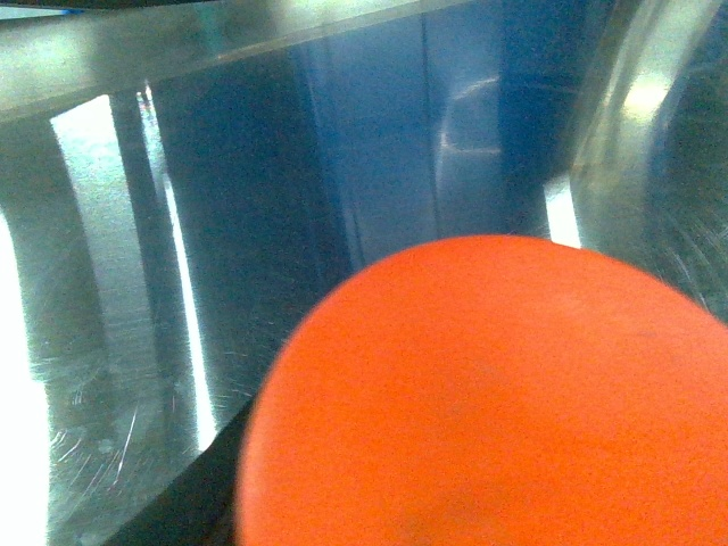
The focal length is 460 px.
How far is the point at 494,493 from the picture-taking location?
5.1cm

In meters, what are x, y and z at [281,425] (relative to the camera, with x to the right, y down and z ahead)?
(-0.011, 0.018, 0.056)

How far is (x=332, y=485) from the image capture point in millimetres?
52

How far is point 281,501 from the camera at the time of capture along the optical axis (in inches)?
2.02

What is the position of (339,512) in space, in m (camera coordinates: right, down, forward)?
(-0.004, 0.025, 0.050)

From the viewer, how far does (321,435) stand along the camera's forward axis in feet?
0.180

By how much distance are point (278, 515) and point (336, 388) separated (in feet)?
0.051

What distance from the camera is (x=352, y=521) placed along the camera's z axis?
1.96 inches

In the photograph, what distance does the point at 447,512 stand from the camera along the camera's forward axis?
5.0 centimetres

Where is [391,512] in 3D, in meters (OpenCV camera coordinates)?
(0.002, 0.025, 0.050)

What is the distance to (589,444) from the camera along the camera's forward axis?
2.12 inches

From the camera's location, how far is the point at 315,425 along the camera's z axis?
0.055m

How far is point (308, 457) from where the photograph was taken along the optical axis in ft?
0.176
